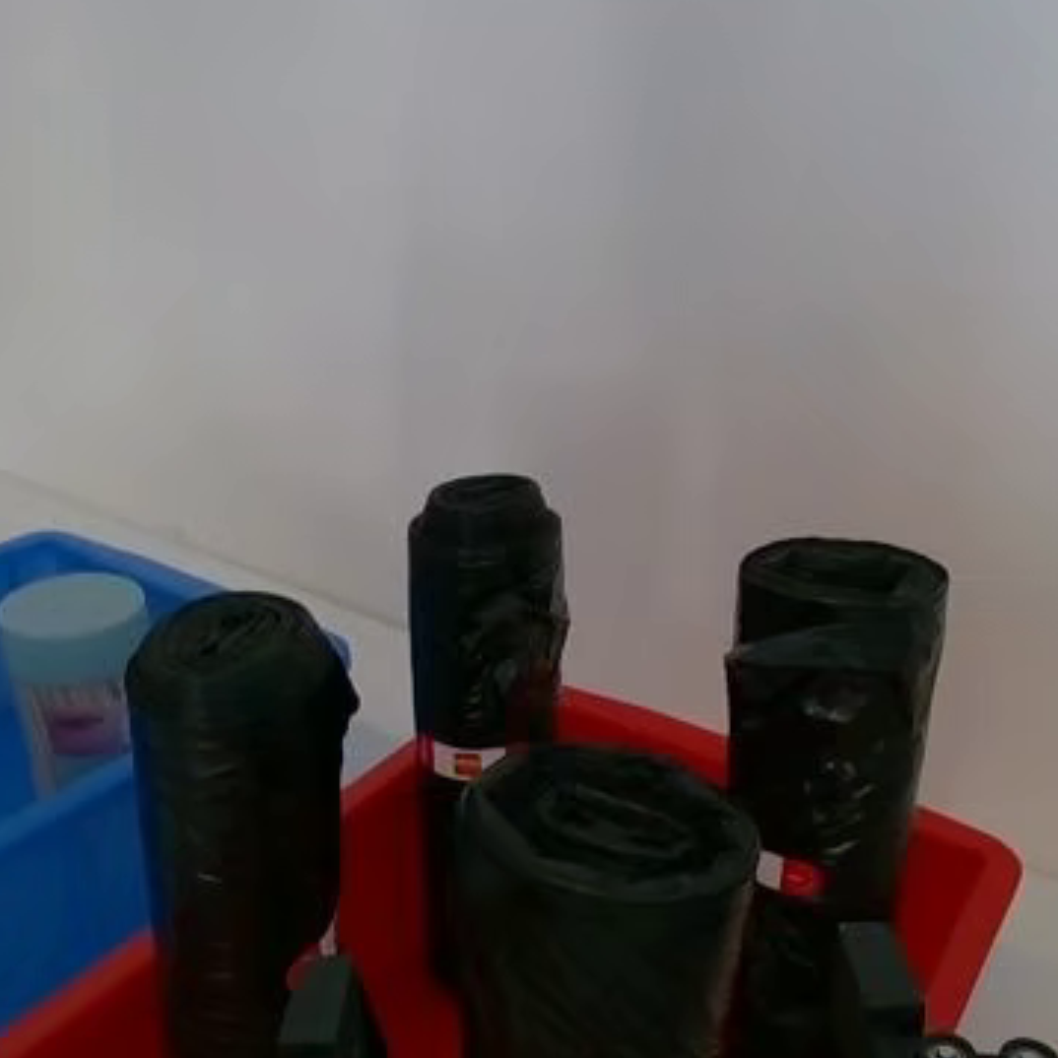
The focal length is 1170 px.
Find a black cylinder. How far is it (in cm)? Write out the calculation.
Location: (607, 864)
Edges: (464, 988), (730, 983)
Size in the image = √((730 - 464)² + (988 - 983)²) = 266 px
Real size ≈ 4.3 cm
Distance from the camera = focal length × real size / size in the image = 1170 × 4.3 / 266 = 18.9 cm
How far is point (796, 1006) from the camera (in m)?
0.293
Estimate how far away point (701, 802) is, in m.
0.187
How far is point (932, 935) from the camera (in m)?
0.322
